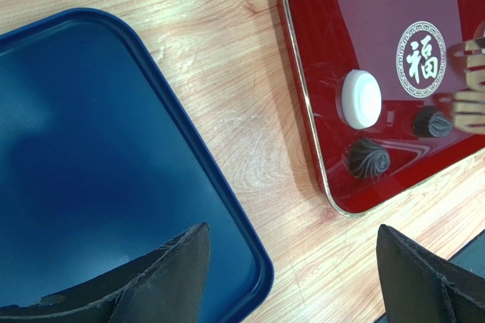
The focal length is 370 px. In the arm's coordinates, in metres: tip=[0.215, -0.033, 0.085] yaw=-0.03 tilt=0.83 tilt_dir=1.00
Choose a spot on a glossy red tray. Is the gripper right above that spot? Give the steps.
Glossy red tray: at (348, 22)
Going straight down, the gripper lands at: (229, 200)
Offset right in the image ≈ 0.084 m
Offset up in the image ≈ 0.111 m
Image right, in the arm's axes = (cos(yaw), sin(yaw)) = (cos(-0.03), sin(-0.03)) = (1.000, -0.030)
Image up, in the arm's axes = (-sin(yaw), cos(yaw)) = (0.030, 1.000)
Move = offset right · image right + offset up · image up = 0.084 · (1.000, -0.030) + 0.111 · (0.030, 1.000) = (0.087, 0.108) m
New position = tip + move = (0.215, -0.033) + (0.087, 0.108) = (0.302, 0.075) m
Distance to move = √(0.087² + 0.108²) = 0.139 m
Lined up (within 0.02 m)? 0.139 ≥ 0.02, so no
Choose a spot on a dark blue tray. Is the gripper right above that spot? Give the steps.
Dark blue tray: at (76, 174)
Going straight down, the gripper lands at: (229, 200)
Offset right in the image ≈ -0.077 m
Offset up in the image ≈ 0.020 m
Image right, in the arm's axes = (cos(yaw), sin(yaw)) = (cos(-0.03), sin(-0.03)) = (1.000, -0.030)
Image up, in the arm's axes = (-sin(yaw), cos(yaw)) = (0.030, 1.000)
Move = offset right · image right + offset up · image up = -0.077 · (1.000, -0.030) + 0.020 · (0.030, 1.000) = (-0.076, 0.022) m
New position = tip + move = (0.215, -0.033) + (-0.076, 0.022) = (0.139, -0.011) m
Distance to move = √((-0.076)² + 0.022²) = 0.079 m
Lined up (within 0.02 m)? 0.079 ≥ 0.02, so no
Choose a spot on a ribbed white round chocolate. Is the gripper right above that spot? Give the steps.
Ribbed white round chocolate: at (360, 87)
Going straight down, the gripper lands at: (229, 200)
Offset right in the image ≈ 0.089 m
Offset up in the image ≈ 0.069 m
Image right, in the arm's axes = (cos(yaw), sin(yaw)) = (cos(-0.03), sin(-0.03)) = (1.000, -0.030)
Image up, in the arm's axes = (-sin(yaw), cos(yaw)) = (0.030, 1.000)
Move = offset right · image right + offset up · image up = 0.089 · (1.000, -0.030) + 0.069 · (0.030, 1.000) = (0.091, 0.066) m
New position = tip + move = (0.215, -0.033) + (0.091, 0.066) = (0.306, 0.033) m
Distance to move = √(0.091² + 0.066²) = 0.112 m
Lined up (within 0.02 m)? 0.112 ≥ 0.02, so no
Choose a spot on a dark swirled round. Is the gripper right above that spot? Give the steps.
Dark swirled round: at (368, 159)
Going straight down, the gripper lands at: (229, 200)
Offset right in the image ≈ 0.096 m
Offset up in the image ≈ 0.021 m
Image right, in the arm's axes = (cos(yaw), sin(yaw)) = (cos(-0.03), sin(-0.03)) = (1.000, -0.030)
Image up, in the arm's axes = (-sin(yaw), cos(yaw)) = (0.030, 1.000)
Move = offset right · image right + offset up · image up = 0.096 · (1.000, -0.030) + 0.021 · (0.030, 1.000) = (0.097, 0.018) m
New position = tip + move = (0.215, -0.033) + (0.097, 0.018) = (0.312, -0.015) m
Distance to move = √(0.097² + 0.018²) = 0.099 m
Lined up (within 0.02 m)? 0.099 ≥ 0.02, so no
